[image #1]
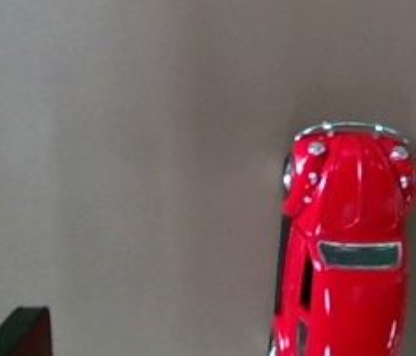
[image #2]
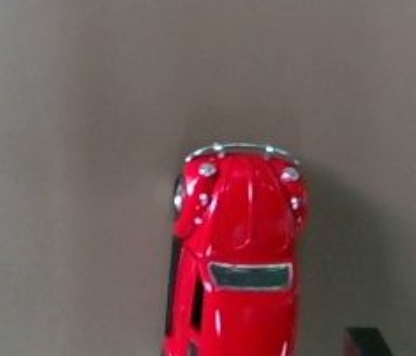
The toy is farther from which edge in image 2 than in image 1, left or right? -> Right
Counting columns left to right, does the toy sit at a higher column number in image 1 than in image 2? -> Yes
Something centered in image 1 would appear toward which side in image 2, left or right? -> Left
